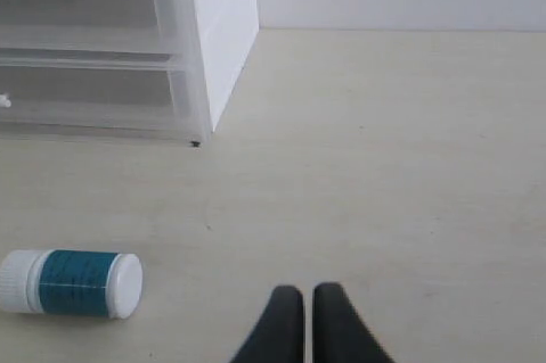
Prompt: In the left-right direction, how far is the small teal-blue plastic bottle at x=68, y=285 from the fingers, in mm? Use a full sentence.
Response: The off-center distance of the small teal-blue plastic bottle at x=68, y=285 from the gripper centerline is 130 mm to the left.

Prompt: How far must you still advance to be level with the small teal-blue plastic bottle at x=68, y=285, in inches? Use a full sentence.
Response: Looking down the gripper's axis, the fingertips are behind the small teal-blue plastic bottle at x=68, y=285 by 6.7 in.

